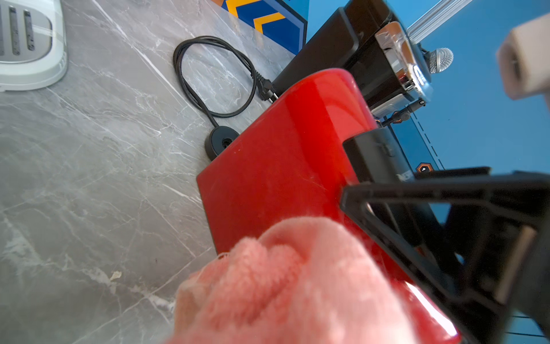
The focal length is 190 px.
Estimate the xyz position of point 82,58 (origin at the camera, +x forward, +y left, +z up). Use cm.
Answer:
(22.5, 21.8, 12.1)

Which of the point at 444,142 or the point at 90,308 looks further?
the point at 444,142

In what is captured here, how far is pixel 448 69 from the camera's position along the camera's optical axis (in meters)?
0.60

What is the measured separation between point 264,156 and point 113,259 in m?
0.16

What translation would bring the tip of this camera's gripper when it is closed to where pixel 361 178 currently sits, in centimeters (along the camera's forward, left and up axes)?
(3.6, -6.3, 4.5)

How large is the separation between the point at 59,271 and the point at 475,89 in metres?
0.91

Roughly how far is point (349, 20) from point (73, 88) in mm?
378

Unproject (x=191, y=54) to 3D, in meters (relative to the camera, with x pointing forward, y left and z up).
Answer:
(0.335, 0.134, 0.186)

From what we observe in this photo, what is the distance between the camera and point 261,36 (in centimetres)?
52.5

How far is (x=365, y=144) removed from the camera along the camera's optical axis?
132mm

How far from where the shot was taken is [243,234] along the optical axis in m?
0.20

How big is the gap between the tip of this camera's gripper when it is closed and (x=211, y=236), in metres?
0.16

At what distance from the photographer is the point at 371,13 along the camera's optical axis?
0.915 feet

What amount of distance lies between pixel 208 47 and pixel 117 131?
24.1 cm

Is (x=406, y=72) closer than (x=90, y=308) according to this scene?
No

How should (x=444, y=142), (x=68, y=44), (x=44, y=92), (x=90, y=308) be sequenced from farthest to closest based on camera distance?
(x=444, y=142) > (x=68, y=44) > (x=44, y=92) > (x=90, y=308)

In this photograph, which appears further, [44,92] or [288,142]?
[44,92]

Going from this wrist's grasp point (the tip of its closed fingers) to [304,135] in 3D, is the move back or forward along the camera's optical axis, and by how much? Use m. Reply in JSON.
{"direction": "forward", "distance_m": 0.057}

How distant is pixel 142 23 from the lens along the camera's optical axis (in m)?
0.30

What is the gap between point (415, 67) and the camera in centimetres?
24.8

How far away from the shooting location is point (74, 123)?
19.6cm

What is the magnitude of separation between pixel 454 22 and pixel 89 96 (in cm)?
93.6

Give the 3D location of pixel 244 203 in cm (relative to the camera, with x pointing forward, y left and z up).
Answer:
(19.9, 2.5, -3.3)

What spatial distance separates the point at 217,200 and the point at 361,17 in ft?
1.06

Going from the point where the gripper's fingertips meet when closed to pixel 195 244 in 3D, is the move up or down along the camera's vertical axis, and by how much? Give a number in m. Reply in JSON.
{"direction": "down", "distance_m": 0.031}

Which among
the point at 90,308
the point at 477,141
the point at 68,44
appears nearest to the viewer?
the point at 90,308

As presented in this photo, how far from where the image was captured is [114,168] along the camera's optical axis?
20.2cm
